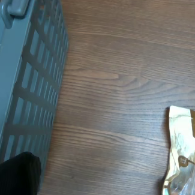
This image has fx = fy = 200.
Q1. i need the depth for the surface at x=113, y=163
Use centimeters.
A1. 38.5

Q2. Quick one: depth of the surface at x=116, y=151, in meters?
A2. 0.388

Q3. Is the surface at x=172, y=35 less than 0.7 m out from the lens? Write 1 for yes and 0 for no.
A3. 1

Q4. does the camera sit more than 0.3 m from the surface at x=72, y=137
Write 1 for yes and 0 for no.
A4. 1

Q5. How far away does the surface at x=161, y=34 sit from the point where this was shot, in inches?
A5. 16.7

